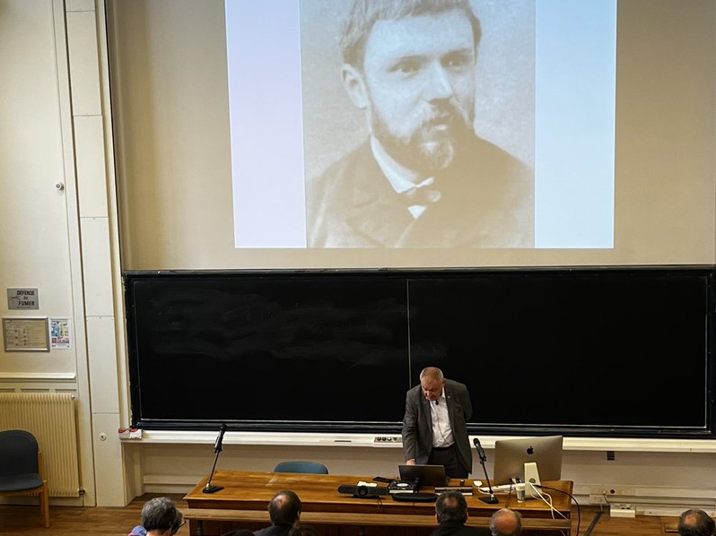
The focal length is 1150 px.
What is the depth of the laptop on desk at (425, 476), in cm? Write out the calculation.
Endpoints: (399, 480), (447, 480)
Physical size ~ 30.9 cm
Apparent size = 447 - 399 = 48 px
Depth = focal length * physical size / apparent size = 1150 * 30.9 / 48 = 740.3 cm
